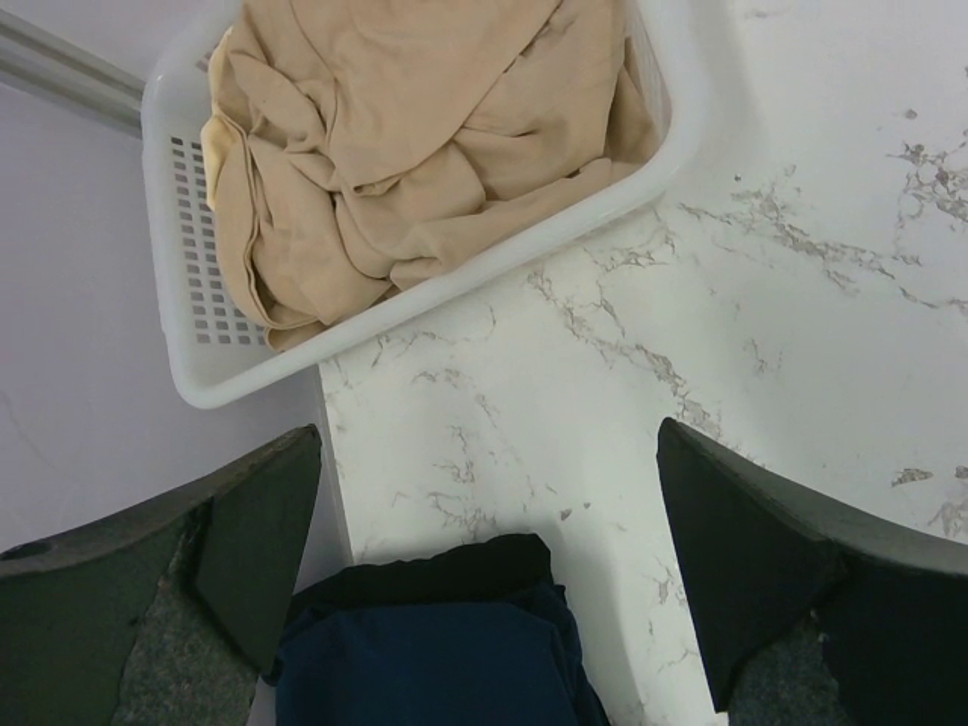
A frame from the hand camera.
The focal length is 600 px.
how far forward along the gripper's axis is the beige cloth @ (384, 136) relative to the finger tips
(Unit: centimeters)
24.9 centimeters
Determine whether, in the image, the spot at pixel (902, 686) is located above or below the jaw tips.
below
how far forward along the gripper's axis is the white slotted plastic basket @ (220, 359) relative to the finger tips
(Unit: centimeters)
17.3 centimeters
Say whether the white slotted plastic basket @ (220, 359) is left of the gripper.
yes
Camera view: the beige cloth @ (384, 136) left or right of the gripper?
left
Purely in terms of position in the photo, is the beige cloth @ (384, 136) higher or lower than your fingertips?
higher
